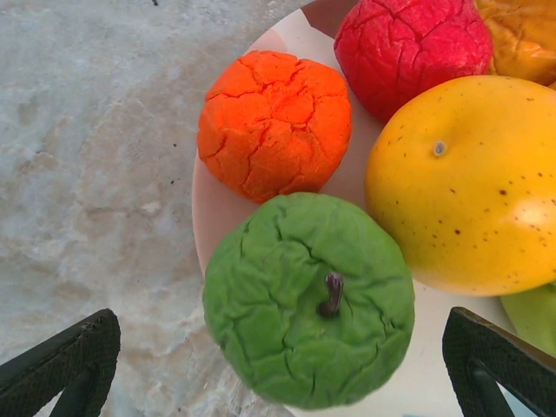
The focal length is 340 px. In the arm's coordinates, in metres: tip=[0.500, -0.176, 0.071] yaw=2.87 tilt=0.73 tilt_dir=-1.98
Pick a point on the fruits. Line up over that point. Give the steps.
Fruits: pixel (305, 338)
Spot straight below the gripper: (281, 327)
Offset right in the picture ~ 0.007 m
Offset up in the picture ~ -0.002 m
Picture right, in the arm's axes = (cos(yaw), sin(yaw)) = (cos(2.87), sin(2.87)) = (-0.963, 0.268)
Picture up, in the arm's axes = (-sin(yaw), cos(yaw)) = (-0.268, -0.963)
Move = offset right * picture right + offset up * picture up = 0.007 * (-0.963, 0.268) + (-0.002) * (-0.268, -0.963) = (-0.006, 0.004) m
New position = tip + move = (0.500, -0.176) + (-0.006, 0.004) = (0.494, -0.172) m
Distance to move = sqrt((-0.006)**2 + 0.004**2) = 0.007 m
Lined up to begin with (within 0.02 m)? 0.007 < 0.02, so yes
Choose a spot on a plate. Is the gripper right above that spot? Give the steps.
Plate: pixel (218, 217)
Spot straight below the gripper: (281, 327)
Offset right in the picture ~ -0.022 m
Offset up in the picture ~ 0.044 m
Picture right, in the arm's axes = (cos(yaw), sin(yaw)) = (cos(2.87), sin(2.87)) = (-0.963, 0.268)
Picture up, in the arm's axes = (-sin(yaw), cos(yaw)) = (-0.268, -0.963)
Move = offset right * picture right + offset up * picture up = -0.022 * (-0.963, 0.268) + 0.044 * (-0.268, -0.963) = (0.009, -0.048) m
New position = tip + move = (0.500, -0.176) + (0.009, -0.048) = (0.509, -0.224) m
Distance to move = sqrt(0.009**2 + (-0.048)**2) = 0.049 m
Lined up (within 0.02 m)? 0.049 >= 0.02, so no
